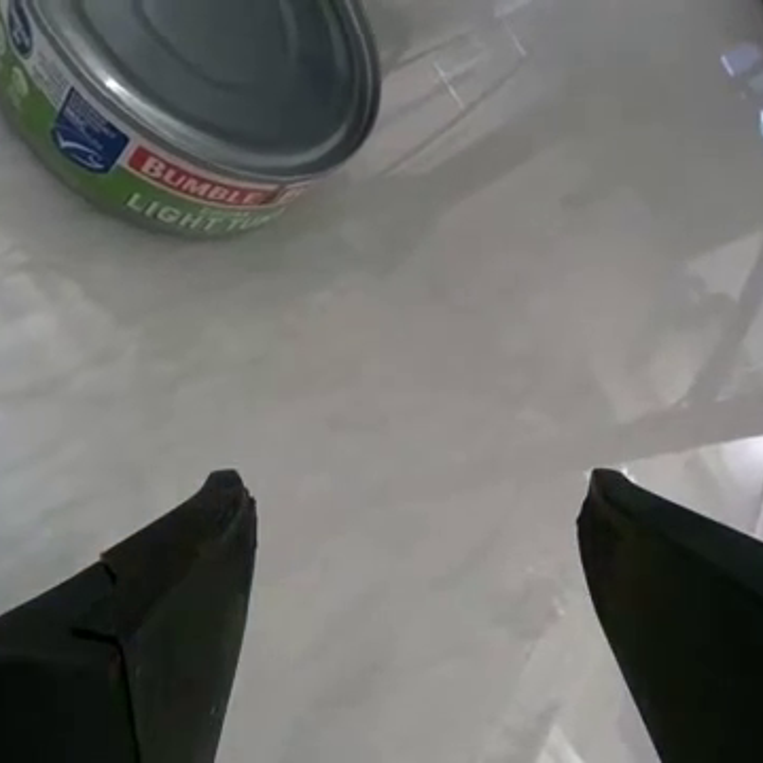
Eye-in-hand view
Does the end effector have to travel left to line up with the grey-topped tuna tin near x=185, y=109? Yep.
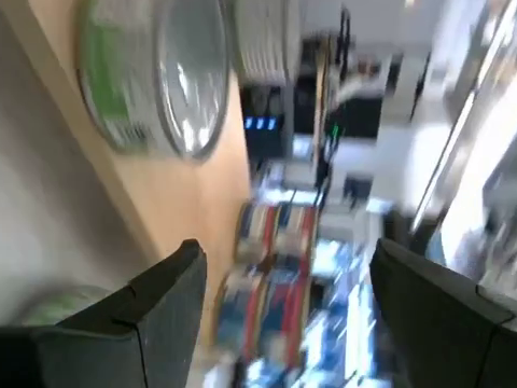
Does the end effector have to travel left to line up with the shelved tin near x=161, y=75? Yep.
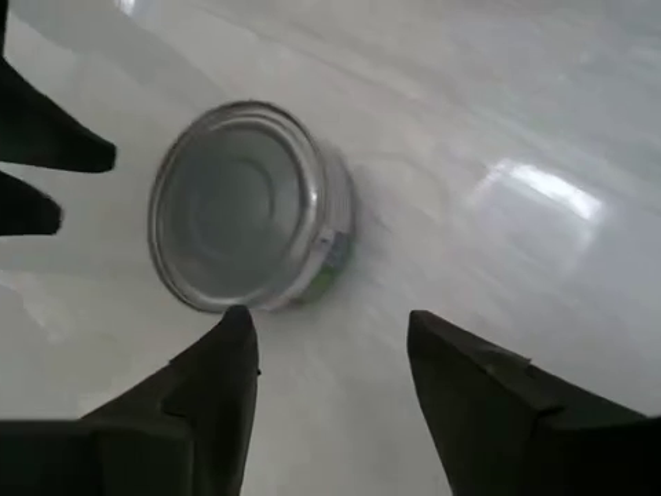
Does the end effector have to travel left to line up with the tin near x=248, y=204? Yep.
